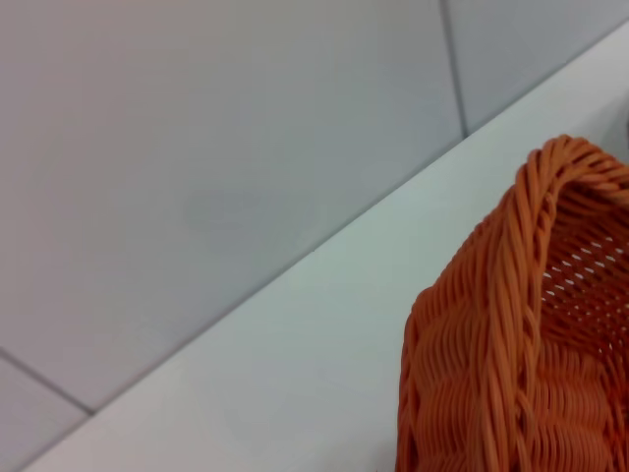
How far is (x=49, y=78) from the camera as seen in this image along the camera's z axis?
0.326 metres

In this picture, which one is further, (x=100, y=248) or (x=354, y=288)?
(x=354, y=288)

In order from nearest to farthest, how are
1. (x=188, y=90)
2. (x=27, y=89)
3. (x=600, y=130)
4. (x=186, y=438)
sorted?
(x=27, y=89) → (x=188, y=90) → (x=186, y=438) → (x=600, y=130)

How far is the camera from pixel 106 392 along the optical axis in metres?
0.489

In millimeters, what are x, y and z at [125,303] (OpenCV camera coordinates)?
(-136, 48, 448)

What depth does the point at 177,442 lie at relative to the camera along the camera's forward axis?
1.509ft

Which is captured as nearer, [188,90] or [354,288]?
[188,90]

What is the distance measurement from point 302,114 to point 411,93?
0.122 meters

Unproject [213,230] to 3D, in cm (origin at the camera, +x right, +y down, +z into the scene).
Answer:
(-7.2, -0.6, 45.8)

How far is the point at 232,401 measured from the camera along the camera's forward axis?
0.469 metres

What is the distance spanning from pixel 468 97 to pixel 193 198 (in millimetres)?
293

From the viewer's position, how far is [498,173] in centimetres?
53.9

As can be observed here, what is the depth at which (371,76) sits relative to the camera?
0.474m

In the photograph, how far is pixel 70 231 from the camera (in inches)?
15.26

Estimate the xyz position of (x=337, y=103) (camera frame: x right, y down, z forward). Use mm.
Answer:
(23, -105, 465)

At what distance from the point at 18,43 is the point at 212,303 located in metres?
0.257

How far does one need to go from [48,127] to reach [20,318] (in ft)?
0.459

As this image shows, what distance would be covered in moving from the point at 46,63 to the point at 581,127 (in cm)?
44.7

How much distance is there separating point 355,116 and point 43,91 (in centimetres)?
24.2

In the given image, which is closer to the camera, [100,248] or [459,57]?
[100,248]

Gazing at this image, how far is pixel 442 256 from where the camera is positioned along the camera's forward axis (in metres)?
0.493

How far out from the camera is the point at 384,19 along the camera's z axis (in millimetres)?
450

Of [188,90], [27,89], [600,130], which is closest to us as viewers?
[27,89]
